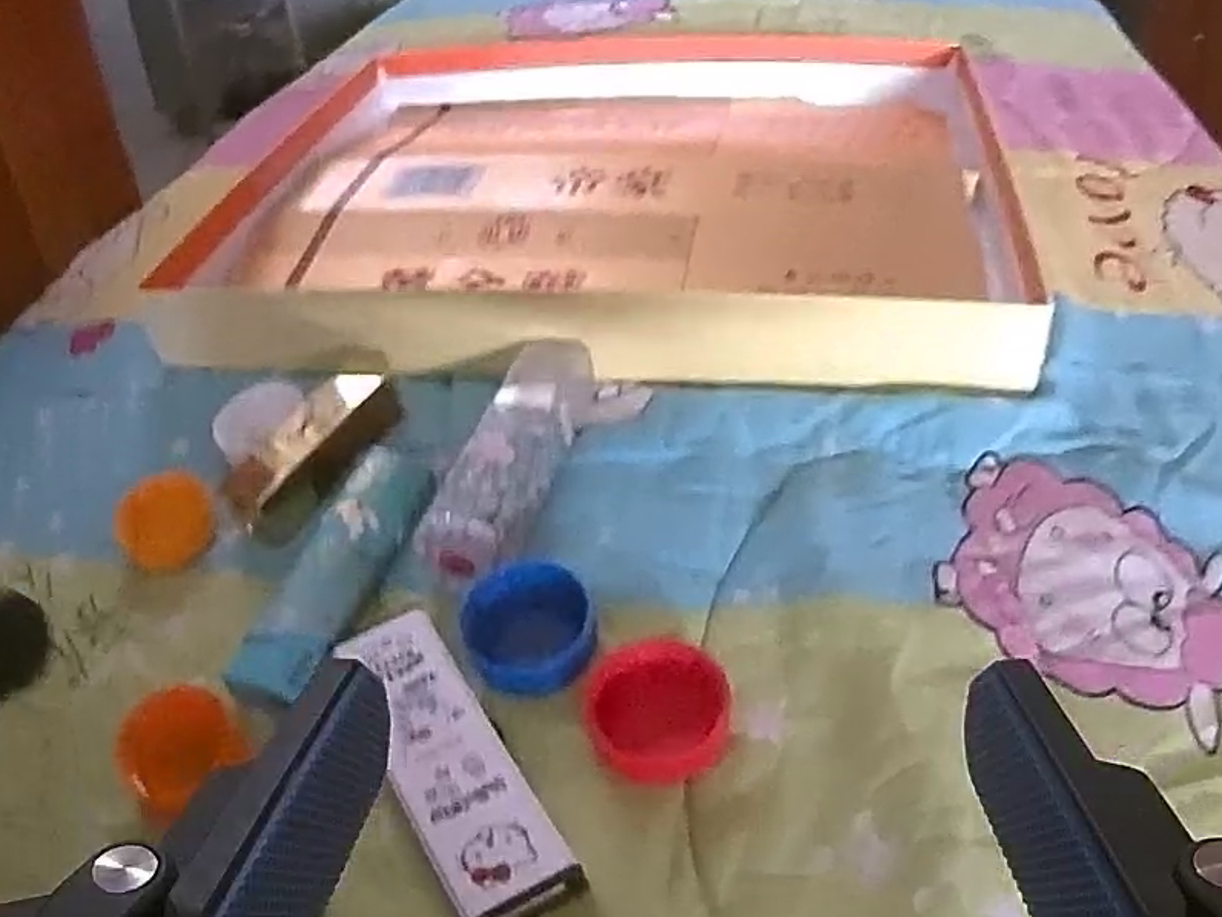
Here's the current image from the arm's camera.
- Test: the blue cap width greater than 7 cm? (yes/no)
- no
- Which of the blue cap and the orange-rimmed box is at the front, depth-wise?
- the blue cap
